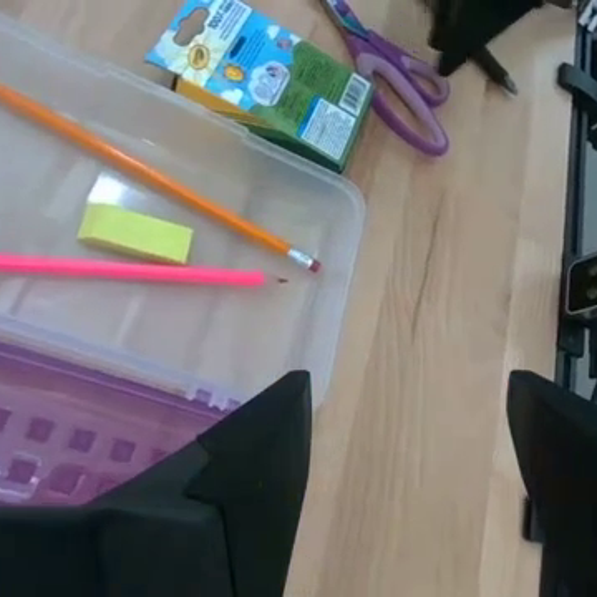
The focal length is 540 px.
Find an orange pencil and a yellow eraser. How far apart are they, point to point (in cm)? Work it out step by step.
Orange pencil: at (7, 97), depth ≈ 25.1 cm
Yellow eraser: at (121, 231), depth ≈ 25.2 cm
Gap across the image ≈ 8.4 cm
Depth gap = 25.2 - 25.1 = 0.1 cm
Straight-line distance = √(gap across the image² + depth gap²) = √(8.4² + 0.1²) = 8.4 cm
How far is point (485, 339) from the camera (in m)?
0.35
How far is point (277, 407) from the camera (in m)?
0.09
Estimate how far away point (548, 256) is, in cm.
39.8
